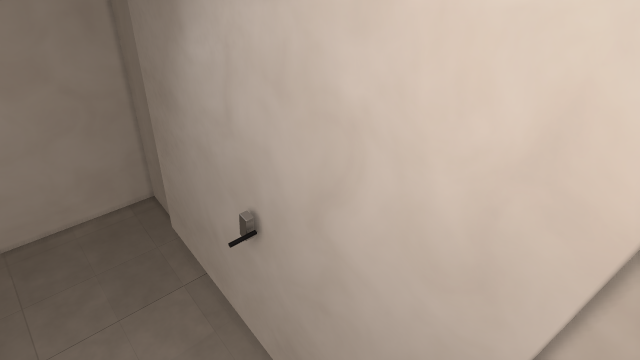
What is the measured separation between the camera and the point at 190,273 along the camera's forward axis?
280.8 cm

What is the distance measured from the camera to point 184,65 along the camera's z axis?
174.1 centimetres

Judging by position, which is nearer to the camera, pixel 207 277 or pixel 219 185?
pixel 219 185

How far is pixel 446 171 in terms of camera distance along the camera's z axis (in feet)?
2.81

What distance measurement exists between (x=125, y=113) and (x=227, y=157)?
1562mm

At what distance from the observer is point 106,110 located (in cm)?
272.8

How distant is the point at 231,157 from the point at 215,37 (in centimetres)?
52.6

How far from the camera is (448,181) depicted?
2.831 ft

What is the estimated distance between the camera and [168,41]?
1.78 meters

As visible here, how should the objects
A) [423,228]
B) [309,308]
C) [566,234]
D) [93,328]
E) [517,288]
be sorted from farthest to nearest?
1. [93,328]
2. [309,308]
3. [423,228]
4. [517,288]
5. [566,234]

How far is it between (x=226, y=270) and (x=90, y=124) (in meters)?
1.49

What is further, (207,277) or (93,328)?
(207,277)

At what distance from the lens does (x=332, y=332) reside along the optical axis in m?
1.58

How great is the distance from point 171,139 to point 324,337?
1.46 metres

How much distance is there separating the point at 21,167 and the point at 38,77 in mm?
656

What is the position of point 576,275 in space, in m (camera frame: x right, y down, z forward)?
(0.495, 0.184, 0.718)

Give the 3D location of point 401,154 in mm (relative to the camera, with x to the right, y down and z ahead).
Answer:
(206, -64, 941)

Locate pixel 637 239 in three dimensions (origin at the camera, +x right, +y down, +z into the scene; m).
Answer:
(0.530, 0.099, 0.621)

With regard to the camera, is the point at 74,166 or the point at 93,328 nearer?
the point at 93,328

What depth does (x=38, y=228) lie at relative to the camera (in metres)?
2.85

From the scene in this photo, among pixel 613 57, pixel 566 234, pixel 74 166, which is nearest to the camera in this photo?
pixel 613 57

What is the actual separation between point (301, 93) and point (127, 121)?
2246 millimetres

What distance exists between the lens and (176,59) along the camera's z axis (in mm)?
1786
